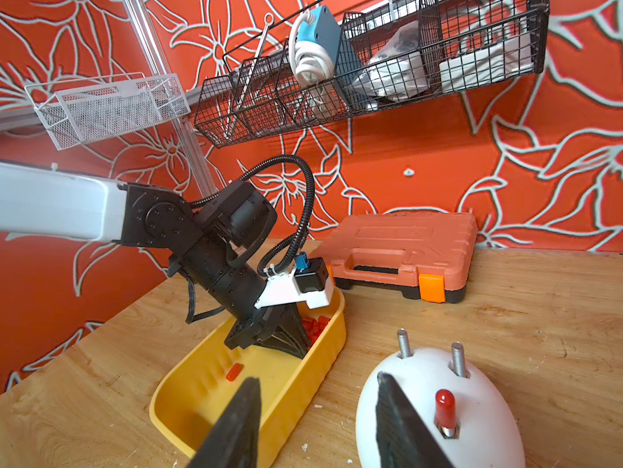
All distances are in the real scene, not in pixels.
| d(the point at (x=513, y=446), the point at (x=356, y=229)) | 17.2 in |
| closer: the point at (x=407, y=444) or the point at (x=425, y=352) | the point at (x=407, y=444) |
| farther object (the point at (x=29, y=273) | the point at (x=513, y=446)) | the point at (x=29, y=273) |
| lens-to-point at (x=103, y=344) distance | 24.0 in |
